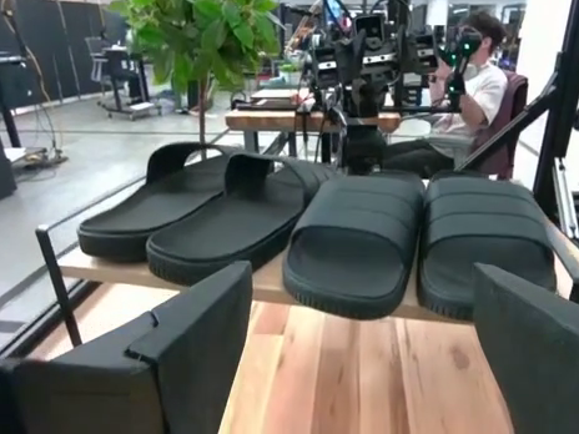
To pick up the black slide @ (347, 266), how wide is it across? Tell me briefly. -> Somewhere near 9.0 cm.
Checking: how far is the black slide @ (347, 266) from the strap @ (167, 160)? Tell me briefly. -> Approximately 27.7 cm.
